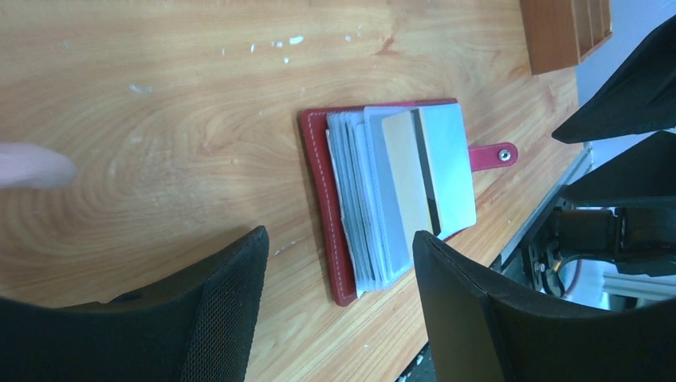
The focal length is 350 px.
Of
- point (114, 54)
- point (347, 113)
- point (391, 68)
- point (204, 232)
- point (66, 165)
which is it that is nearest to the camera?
point (66, 165)

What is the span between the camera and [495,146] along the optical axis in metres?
0.294

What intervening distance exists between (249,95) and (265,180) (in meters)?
0.039

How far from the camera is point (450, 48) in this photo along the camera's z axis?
0.914 feet

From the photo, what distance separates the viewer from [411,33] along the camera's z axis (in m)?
0.241

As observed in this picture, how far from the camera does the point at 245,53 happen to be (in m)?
0.151

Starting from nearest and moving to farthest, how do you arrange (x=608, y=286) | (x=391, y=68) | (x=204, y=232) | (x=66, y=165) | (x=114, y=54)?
(x=66, y=165)
(x=114, y=54)
(x=204, y=232)
(x=391, y=68)
(x=608, y=286)

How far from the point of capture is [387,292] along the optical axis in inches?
8.55

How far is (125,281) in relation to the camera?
0.388ft

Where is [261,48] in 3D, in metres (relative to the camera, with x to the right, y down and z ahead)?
(-0.038, -0.067, 0.157)

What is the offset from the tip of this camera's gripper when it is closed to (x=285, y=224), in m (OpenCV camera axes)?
(-0.027, -0.004, 0.016)

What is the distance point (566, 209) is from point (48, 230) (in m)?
0.500

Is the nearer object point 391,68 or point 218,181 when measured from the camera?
point 218,181

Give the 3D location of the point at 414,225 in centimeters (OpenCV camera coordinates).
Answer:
(4.2, 1.9, 20.7)

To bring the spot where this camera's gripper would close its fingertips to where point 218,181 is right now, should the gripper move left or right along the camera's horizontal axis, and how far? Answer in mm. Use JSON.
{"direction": "left", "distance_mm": 51}

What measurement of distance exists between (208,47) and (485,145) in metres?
0.235

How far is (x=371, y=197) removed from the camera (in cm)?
17.7

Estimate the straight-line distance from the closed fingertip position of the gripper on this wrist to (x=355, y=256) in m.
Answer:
0.034

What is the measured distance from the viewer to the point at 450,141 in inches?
9.81

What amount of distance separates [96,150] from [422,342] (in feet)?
0.736

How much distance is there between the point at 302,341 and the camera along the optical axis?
0.170 meters

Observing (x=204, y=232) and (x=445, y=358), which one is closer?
(x=445, y=358)

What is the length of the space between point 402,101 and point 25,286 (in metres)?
0.208

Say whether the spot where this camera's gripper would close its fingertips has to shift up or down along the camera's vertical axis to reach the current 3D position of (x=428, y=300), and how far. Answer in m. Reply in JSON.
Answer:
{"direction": "down", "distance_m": 0.020}

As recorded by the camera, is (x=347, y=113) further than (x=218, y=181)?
Yes

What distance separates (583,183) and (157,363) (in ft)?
0.800

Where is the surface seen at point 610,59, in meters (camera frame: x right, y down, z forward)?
(0.456, -0.232, 0.582)
